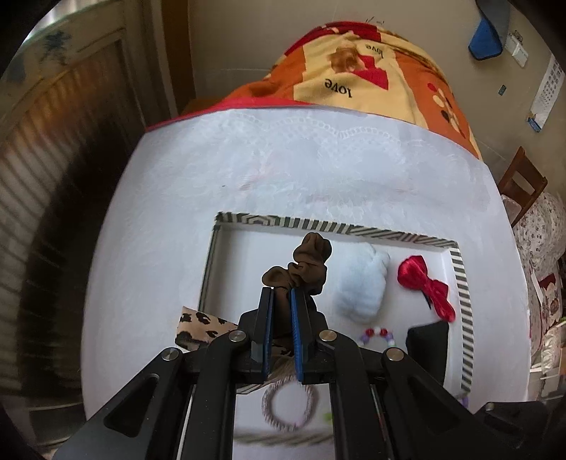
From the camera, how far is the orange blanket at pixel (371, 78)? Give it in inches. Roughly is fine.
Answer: 12 inches
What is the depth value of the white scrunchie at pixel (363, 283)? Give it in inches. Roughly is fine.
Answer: 8 inches
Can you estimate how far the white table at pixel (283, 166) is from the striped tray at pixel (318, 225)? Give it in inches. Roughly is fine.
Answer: 4 inches
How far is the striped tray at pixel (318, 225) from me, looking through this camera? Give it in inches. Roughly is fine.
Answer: 9 inches
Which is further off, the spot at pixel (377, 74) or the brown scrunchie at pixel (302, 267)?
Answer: the spot at pixel (377, 74)
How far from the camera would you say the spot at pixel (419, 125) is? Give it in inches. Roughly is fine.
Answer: 12 inches
